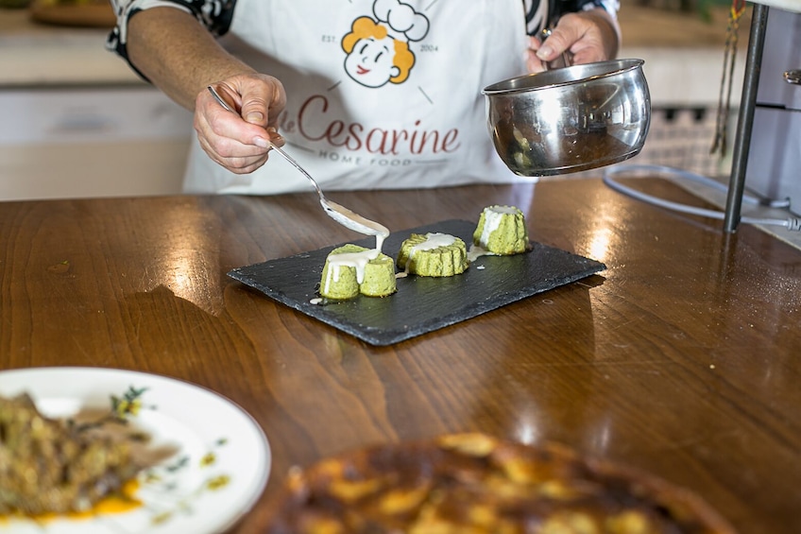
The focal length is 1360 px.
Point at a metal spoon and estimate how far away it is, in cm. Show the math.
Pixel: (325, 202)
Edge pixels: (208, 87), (382, 242)
Size in the image = sqrt((382 - 208)^2 + (242 - 87)^2) = 233 px
Physical size ≈ 20.1 cm
Distance = focal length * physical size / size in the image = 1360 * 20.1 / 233 = 117.3 cm
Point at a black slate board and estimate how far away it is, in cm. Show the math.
Pixel: (417, 291)
Edge pixels: (228, 274), (605, 266)
Size in the image = sqrt((605 - 228)^2 + (274 - 266)^2) = 377 px
Physical size ≈ 30.5 cm
Distance = focal length * physical size / size in the image = 1360 * 30.5 / 377 = 110.0 cm
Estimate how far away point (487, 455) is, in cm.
79.6
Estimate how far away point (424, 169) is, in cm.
143.9
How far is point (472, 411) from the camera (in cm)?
92.1
